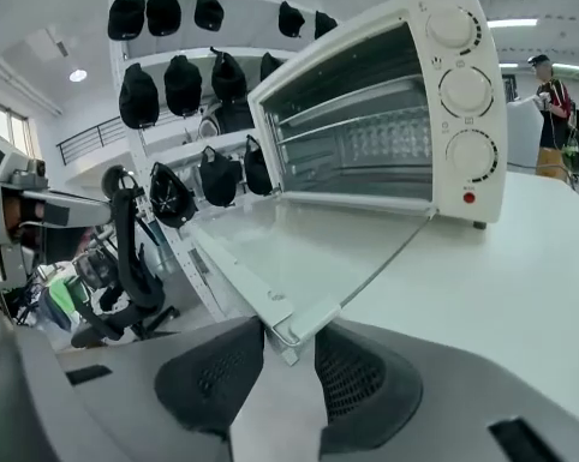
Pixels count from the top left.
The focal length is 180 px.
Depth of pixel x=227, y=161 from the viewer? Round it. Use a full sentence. The distance from the camera to pixel x=227, y=161 is 68 centimeters.
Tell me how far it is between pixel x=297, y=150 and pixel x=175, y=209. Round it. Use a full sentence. The segment joining pixel x=297, y=150 and pixel x=175, y=209 has a length of 51 centimeters.
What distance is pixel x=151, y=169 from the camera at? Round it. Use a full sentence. Pixel x=151, y=169 has a depth from the camera of 57 centimeters.
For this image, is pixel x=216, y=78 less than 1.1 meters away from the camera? Yep
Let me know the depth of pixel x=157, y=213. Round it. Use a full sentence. Relative to the camera, pixel x=157, y=213 sits at a depth of 59 centimeters.
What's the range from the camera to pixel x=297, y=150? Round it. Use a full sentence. Relative to the camera, pixel x=297, y=150 sits at a depth of 43 centimeters.
